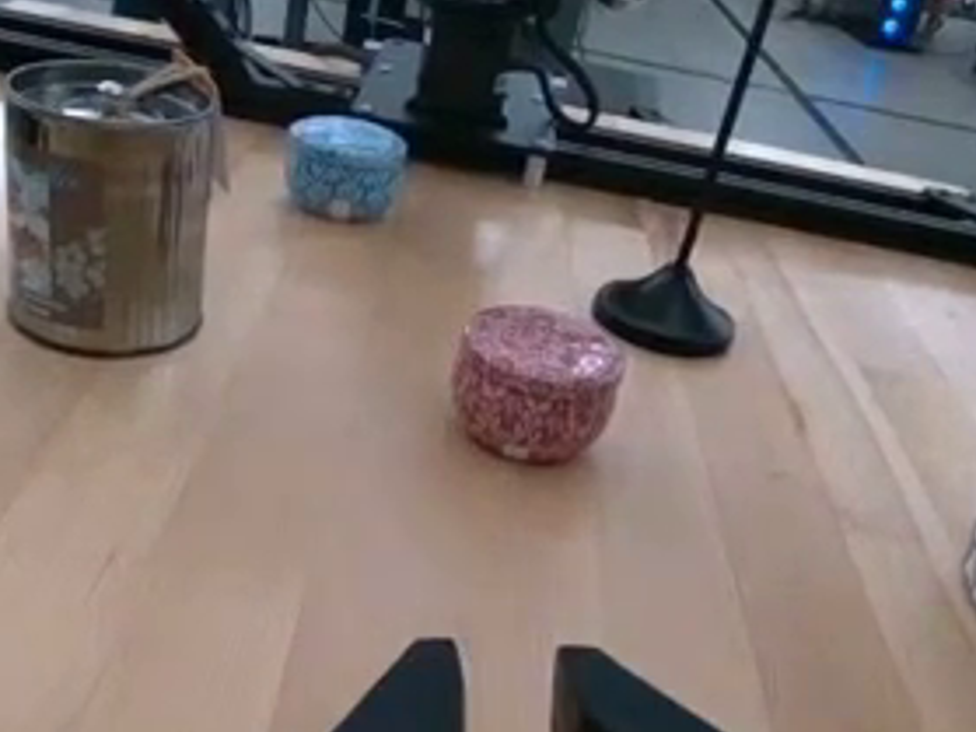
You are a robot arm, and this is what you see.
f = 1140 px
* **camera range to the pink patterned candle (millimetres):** 415
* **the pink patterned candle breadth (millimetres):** 60
